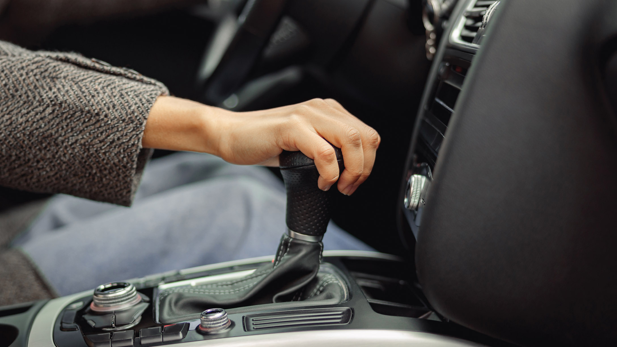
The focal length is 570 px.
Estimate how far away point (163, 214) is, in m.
0.757
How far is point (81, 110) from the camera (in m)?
0.534
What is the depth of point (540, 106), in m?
0.392
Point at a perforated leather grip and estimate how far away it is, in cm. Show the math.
Pixel: (306, 193)
Edge pixels: (299, 151), (313, 235)
Span in pixels = sqrt((313 - 299)^2 + (235 - 151)^2) = 85 px
Physical span: about 7.7 cm
Distance from the camera = focal length * physical span / span in pixels = 570 * 7.7 / 85 = 51.6 cm
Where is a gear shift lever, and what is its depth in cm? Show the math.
Pixel: (287, 257)
Edge pixels: (161, 321), (341, 170)
Span in pixels = sqrt((341 - 161)^2 + (321 - 170)^2) = 235 px
Physical span: about 21.7 cm
Distance from the camera = focal length * physical span / span in pixels = 570 * 21.7 / 235 = 52.6 cm
